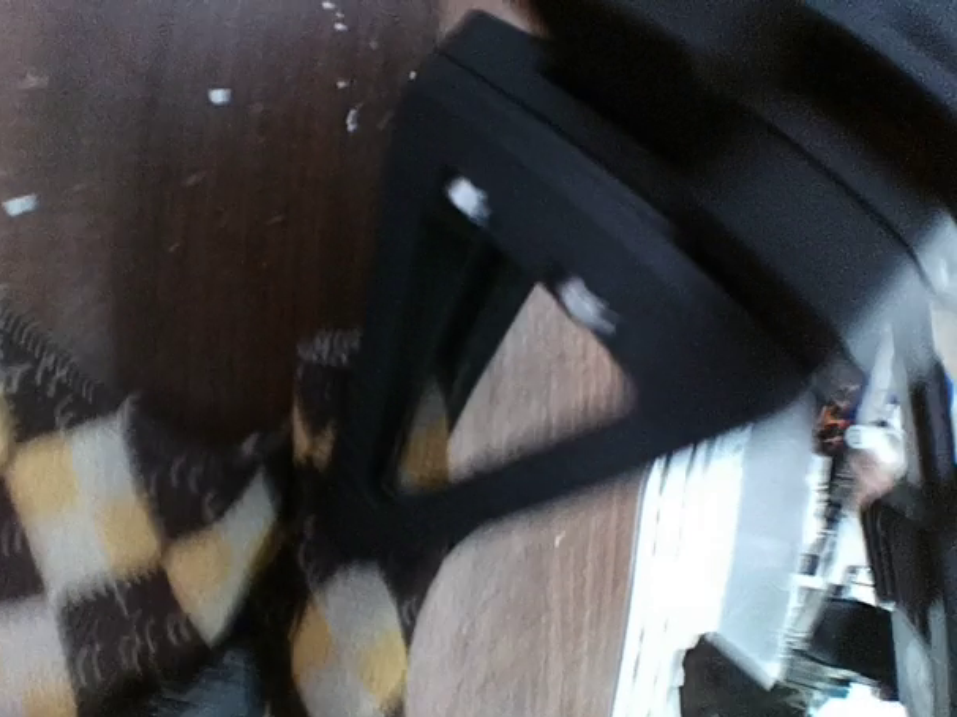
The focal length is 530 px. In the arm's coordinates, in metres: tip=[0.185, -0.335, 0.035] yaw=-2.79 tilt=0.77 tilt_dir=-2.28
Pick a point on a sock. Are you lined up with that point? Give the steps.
Sock: pixel (87, 521)
Where the gripper would land if lowered vertically: (384, 611)
Offset right in the picture ≈ -0.061 m
Offset up in the picture ≈ 0.033 m
Picture right, in the arm's axes = (cos(yaw), sin(yaw)) = (cos(-2.79), sin(-2.79)) = (-0.939, -0.344)
Picture up, in the arm's axes = (-sin(yaw), cos(yaw)) = (0.344, -0.939)
Move = offset right × picture right + offset up × picture up = -0.061 × (-0.939, -0.344) + 0.033 × (0.344, -0.939) = (0.069, -0.010) m
New position = tip + move = (0.185, -0.335) + (0.069, -0.010) = (0.254, -0.345) m
Length of the move = √(0.069² + (-0.010)²) = 0.070 m
Lined up (within 0.02 m)? 0.070 ≥ 0.02, so no
